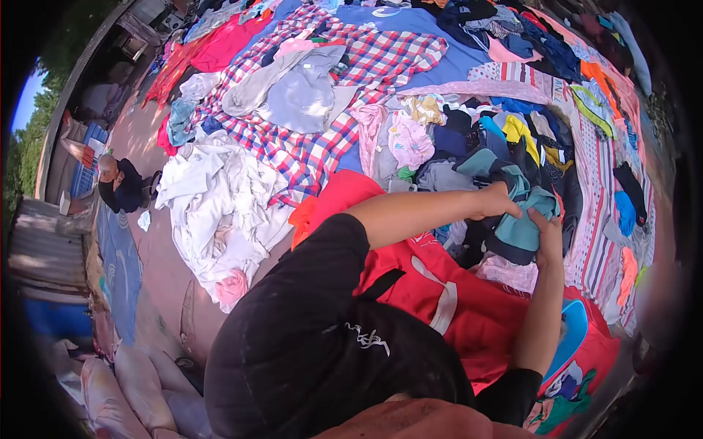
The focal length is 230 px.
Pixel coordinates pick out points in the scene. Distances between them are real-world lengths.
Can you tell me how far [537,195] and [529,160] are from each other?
454 mm

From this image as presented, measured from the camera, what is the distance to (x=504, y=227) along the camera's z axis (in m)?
0.361

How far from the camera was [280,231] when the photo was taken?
3.502 feet

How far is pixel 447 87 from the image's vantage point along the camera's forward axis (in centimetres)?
89.1

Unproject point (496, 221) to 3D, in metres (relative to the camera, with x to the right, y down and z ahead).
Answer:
(0.305, 0.027, 0.384)

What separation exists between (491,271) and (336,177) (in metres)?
0.545

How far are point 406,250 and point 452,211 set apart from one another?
0.229m

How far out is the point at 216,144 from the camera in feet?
3.630

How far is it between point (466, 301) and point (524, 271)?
0.310m

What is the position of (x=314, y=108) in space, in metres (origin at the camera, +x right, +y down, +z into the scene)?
(-0.171, -0.527, 1.099)

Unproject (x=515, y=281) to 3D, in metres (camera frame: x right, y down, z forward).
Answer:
(0.567, 0.247, 0.570)

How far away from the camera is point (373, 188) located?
0.468m

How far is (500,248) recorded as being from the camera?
373 millimetres

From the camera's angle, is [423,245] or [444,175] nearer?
[423,245]

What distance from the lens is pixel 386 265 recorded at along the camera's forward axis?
0.465 m

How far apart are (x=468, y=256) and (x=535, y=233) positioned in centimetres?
41.9

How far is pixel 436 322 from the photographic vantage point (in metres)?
0.440

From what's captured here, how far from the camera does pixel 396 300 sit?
466 millimetres

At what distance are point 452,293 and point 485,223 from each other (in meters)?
0.232

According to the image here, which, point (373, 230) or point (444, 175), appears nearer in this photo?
point (373, 230)

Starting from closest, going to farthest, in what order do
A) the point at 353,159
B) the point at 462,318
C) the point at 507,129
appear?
the point at 462,318
the point at 507,129
the point at 353,159

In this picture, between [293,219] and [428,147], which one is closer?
[428,147]

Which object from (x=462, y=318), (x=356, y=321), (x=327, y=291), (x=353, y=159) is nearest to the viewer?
(x=327, y=291)
